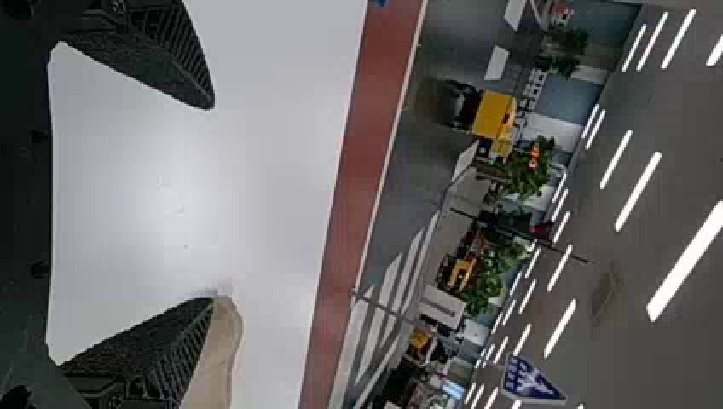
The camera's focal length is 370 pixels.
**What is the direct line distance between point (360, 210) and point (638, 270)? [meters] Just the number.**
3.60

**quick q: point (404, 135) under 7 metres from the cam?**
Yes.

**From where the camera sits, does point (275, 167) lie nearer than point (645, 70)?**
Yes.

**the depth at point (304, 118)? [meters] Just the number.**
0.43

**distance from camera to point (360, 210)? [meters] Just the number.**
3.17

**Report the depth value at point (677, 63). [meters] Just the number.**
6.10

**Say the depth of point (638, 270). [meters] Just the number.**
4.37

